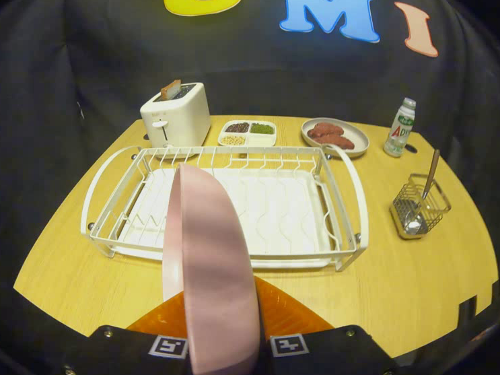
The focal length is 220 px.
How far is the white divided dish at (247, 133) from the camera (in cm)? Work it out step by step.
Actual size ≈ 16.4 cm
Opposite edges: (219, 133), (276, 133)
Apparent size = 276 − 219 = 57 px
Distance = focal length × actual size ÷ apparent size = 220 × 16.4 ÷ 57 = 63.3 cm
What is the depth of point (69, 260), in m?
0.327
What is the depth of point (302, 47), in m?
0.535
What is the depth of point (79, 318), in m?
0.242
